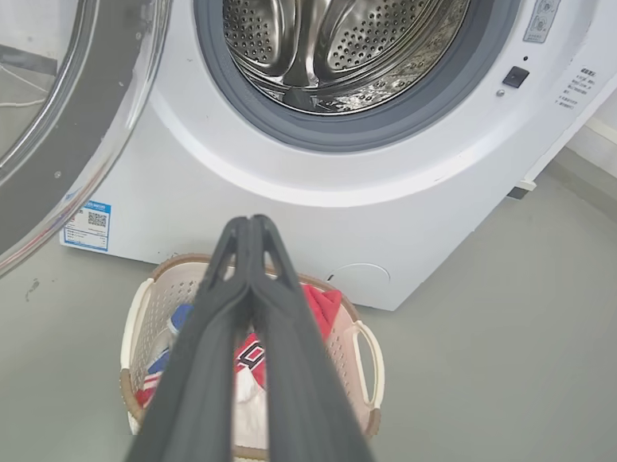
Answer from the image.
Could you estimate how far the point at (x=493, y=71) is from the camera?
approx. 46.1 centimeters
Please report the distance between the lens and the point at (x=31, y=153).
approx. 27.1 centimeters
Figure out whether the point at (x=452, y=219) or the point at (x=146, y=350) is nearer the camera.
the point at (x=146, y=350)
